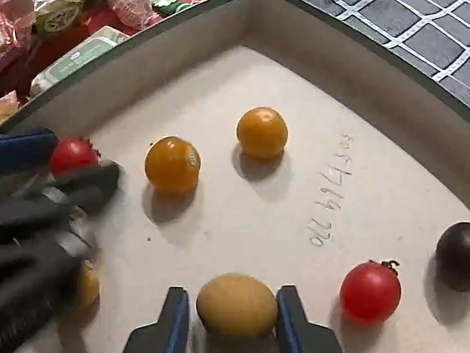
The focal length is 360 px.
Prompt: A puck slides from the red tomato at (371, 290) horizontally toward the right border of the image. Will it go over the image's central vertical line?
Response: No

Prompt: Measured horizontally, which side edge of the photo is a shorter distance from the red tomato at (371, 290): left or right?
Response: Right

